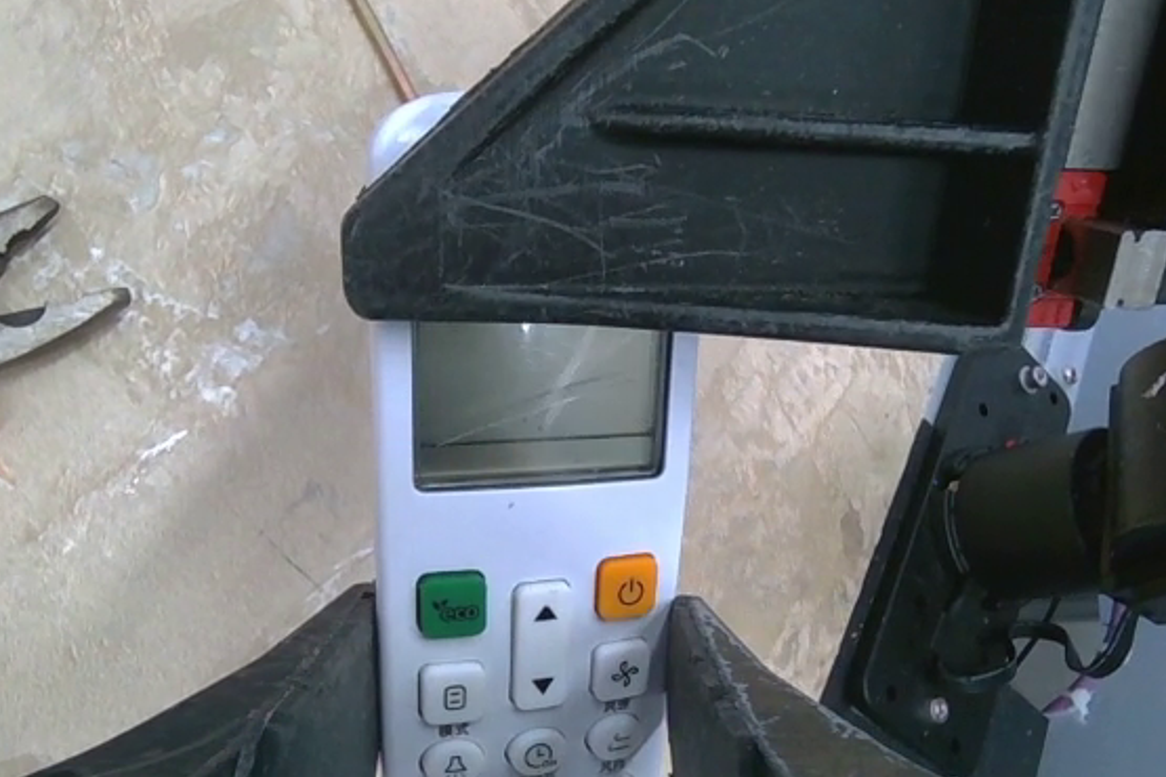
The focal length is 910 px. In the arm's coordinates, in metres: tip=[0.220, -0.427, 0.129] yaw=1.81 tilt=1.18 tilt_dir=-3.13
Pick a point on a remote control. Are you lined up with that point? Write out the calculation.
Remote control: at (538, 406)
Where the gripper would land, going straight down: (528, 613)
Gap right in the picture ≈ -0.012 m
Gap up in the picture ≈ 0.026 m
Picture right, in the arm's axes = (cos(yaw), sin(yaw)) = (cos(1.81), sin(1.81)) = (-0.237, 0.972)
Picture up, in the arm's axes = (-sin(yaw), cos(yaw)) = (-0.972, -0.237)
Move = gap right × picture right + gap up × picture up = -0.012 × (-0.237, 0.972) + 0.026 × (-0.972, -0.237) = (-0.022, -0.018) m
Goal = tip + move = (0.220, -0.427) + (-0.022, -0.018) = (0.198, -0.445) m
Length of the move = √((-0.022)² + (-0.018)²) = 0.028 m
Lined up (within 0.02 m)? 0.028 ≥ 0.02, so no
